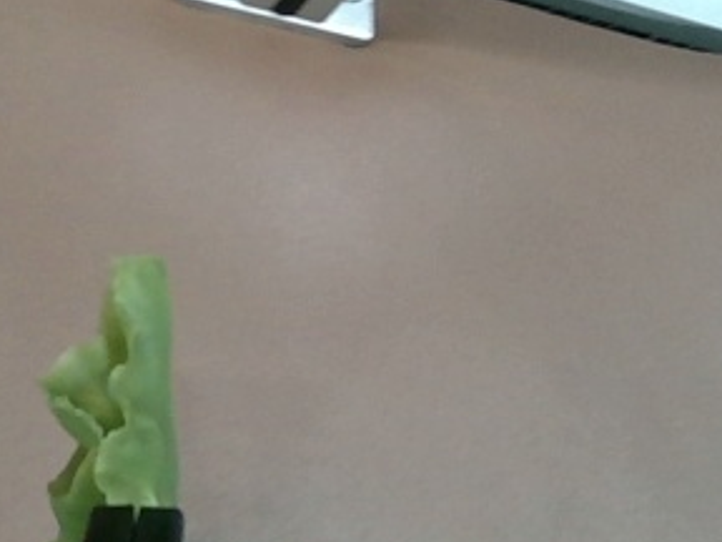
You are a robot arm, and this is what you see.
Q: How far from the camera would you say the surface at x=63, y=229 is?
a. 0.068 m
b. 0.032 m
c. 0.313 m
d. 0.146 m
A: c.
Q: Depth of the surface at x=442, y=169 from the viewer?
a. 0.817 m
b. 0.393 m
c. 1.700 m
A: b.
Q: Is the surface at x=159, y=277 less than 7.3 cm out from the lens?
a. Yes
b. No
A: b.
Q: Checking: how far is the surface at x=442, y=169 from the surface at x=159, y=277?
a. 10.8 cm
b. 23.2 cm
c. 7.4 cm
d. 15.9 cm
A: b.
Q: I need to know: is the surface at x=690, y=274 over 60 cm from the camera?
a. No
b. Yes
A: a.
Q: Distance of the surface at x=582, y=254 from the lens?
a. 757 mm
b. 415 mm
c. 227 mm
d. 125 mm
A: b.
